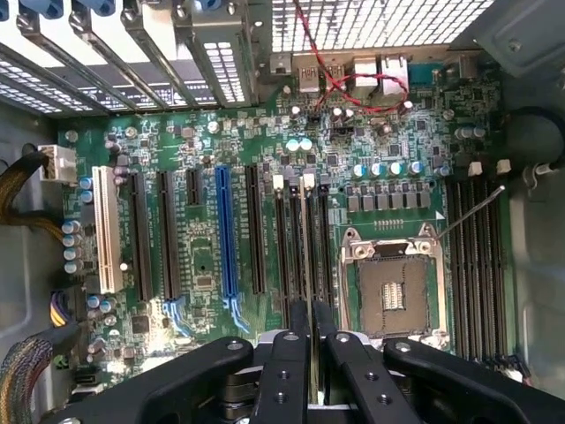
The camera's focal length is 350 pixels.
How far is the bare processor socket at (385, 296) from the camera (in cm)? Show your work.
True span ≈ 4.8 cm
Edge pixels: (361, 298), (426, 295)
Span in pixels = √((426 − 361)² + (298 − 295)²) = 65 px
Depth = focal length × true span / span in pixels = 350 × 4.8 / 65 = 25.8 cm
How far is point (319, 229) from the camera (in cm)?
25.0
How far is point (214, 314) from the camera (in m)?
0.251
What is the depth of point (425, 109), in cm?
25.4
